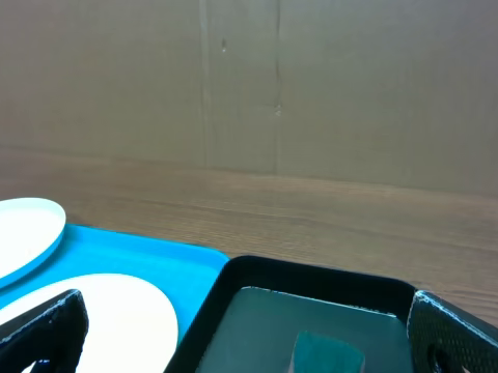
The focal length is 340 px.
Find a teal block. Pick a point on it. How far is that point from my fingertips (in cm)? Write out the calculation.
Where the fingertips would meet: pixel (245, 308), depth: about 9.5 cm
Teal block: pixel (326, 351), depth: about 26.5 cm
Ahead = object depth - fingertip depth = 26.5 - 9.5 = 17.0 cm
Right of the fingertips: about 6.4 cm
Down from the fingertips: about 9.7 cm
Distance = sqrt(ahead^2 + right^2 + down^2) = sqrt(17.0^2 + 6.4^2 + 9.7^2) = 20.6 cm
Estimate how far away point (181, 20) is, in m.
0.581
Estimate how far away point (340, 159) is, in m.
0.593
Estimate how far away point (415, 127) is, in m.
0.533
